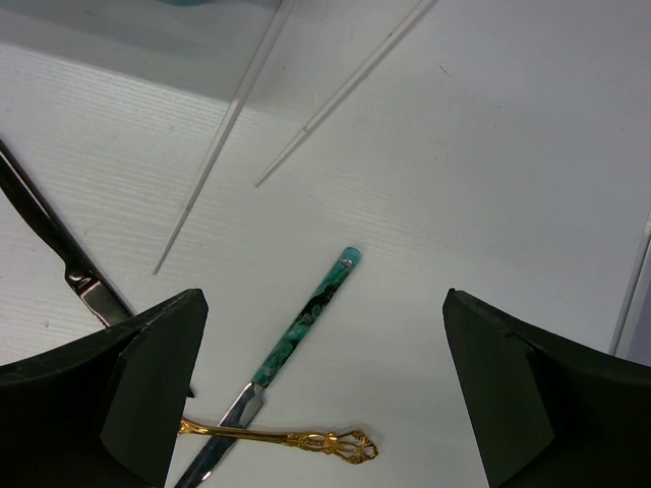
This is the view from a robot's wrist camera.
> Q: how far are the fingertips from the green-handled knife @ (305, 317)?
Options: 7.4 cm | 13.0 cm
13.0 cm
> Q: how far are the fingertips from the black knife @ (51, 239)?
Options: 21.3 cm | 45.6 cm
21.3 cm
